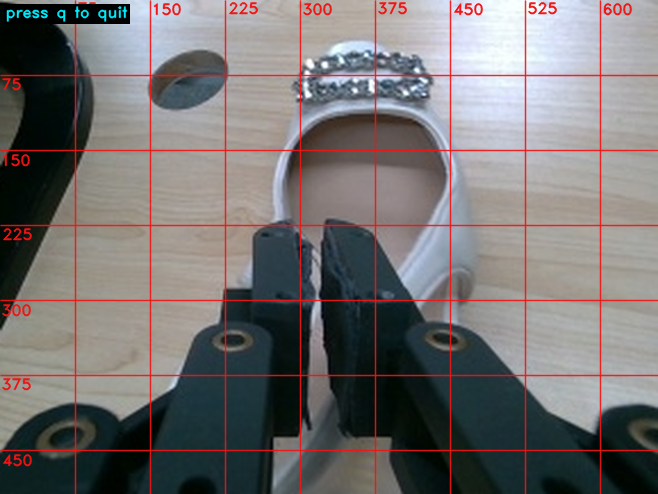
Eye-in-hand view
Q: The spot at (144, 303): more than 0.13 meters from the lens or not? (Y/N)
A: Y
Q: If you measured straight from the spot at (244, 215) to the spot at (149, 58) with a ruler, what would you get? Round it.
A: 0.14 meters
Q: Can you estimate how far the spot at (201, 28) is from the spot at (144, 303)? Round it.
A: 0.19 meters
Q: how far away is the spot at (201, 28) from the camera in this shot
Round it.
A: 0.31 meters
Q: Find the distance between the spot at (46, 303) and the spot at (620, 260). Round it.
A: 0.25 meters
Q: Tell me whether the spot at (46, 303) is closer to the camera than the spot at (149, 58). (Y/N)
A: Y
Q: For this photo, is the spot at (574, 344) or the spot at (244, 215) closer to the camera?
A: the spot at (574, 344)
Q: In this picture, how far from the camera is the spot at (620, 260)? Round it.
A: 0.21 meters
